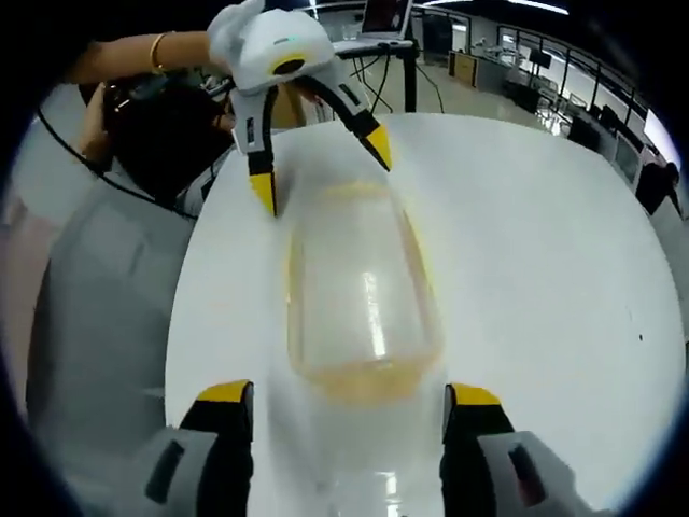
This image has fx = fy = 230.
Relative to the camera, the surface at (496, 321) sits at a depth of 150 mm.
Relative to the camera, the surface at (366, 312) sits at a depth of 169 mm.
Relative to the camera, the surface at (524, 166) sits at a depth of 243 mm.
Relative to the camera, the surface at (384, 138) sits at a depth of 191 mm.
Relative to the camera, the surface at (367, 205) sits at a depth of 224 mm.
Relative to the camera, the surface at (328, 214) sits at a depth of 223 mm.
